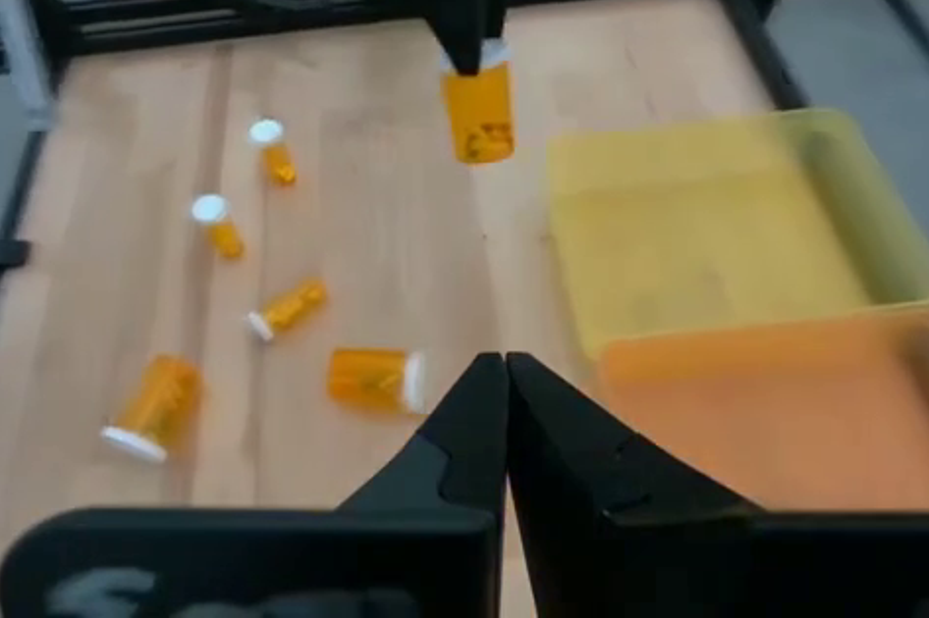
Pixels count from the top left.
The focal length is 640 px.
After swapping the white cap at 124,440 with the bottle at 293,305, is the white cap at 124,440 on the left or right side of the bottle at 293,305, as seen by the camera?
=> Right.
From the camera's view, which side of the bottle at 293,305 should you push, right or left, to slide it away from the white cap at 124,440?
=> Left.
